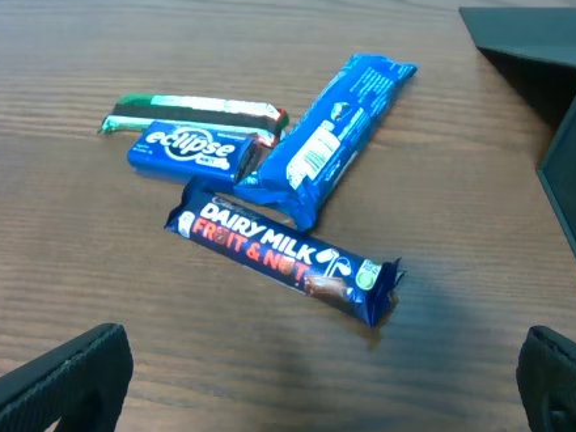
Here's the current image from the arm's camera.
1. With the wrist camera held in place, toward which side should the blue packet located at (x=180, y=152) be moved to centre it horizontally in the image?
right
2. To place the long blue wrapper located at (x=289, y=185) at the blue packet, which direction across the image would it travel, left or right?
left
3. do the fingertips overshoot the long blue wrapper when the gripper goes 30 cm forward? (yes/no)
yes
